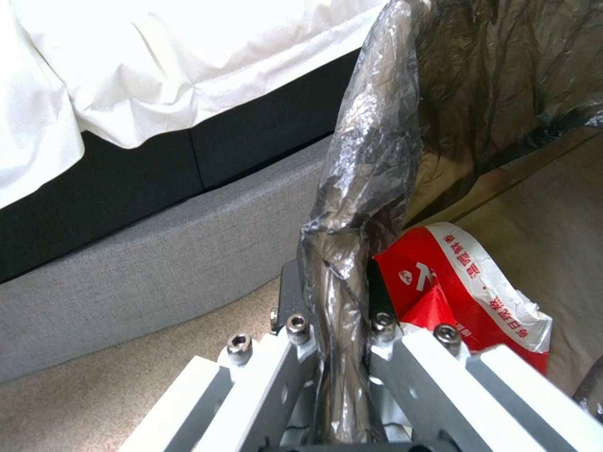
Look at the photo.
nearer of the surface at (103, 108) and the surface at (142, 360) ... The surface at (103, 108).
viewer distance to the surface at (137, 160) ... 338 millimeters.
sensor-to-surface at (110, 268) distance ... 382 millimeters.
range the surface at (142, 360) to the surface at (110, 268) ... 131 millimeters.
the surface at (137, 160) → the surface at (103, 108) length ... 90 millimeters.
